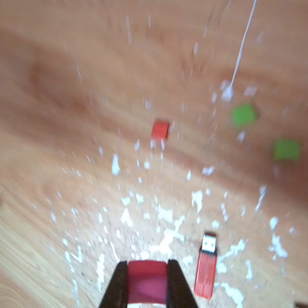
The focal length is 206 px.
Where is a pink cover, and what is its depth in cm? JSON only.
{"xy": [147, 281], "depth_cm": 8.3}
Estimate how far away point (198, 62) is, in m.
0.23
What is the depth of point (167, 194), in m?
0.22
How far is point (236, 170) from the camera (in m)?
0.21
